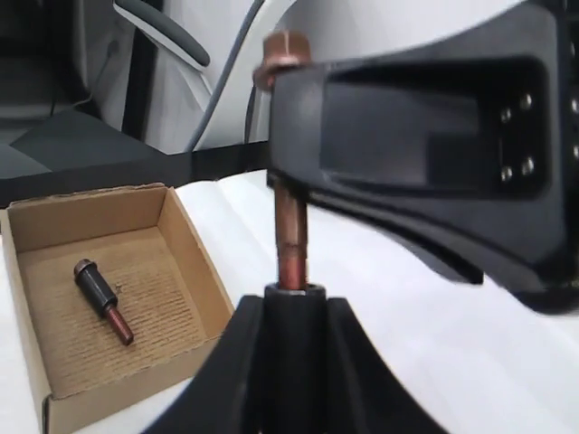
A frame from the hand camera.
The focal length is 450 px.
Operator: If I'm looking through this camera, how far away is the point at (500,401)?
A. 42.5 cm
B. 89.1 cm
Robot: A. 42.5 cm
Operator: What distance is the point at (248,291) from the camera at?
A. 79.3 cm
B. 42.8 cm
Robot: B. 42.8 cm
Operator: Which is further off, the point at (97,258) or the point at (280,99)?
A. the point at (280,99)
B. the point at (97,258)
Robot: B. the point at (97,258)
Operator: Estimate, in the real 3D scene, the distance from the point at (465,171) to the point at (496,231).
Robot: 1.8 cm
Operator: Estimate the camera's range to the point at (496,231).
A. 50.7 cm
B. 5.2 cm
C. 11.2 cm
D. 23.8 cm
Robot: C. 11.2 cm
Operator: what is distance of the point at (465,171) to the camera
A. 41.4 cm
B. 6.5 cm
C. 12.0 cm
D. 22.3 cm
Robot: C. 12.0 cm
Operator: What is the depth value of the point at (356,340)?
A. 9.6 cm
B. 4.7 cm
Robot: A. 9.6 cm
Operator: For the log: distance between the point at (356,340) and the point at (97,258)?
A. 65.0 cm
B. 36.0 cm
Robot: B. 36.0 cm
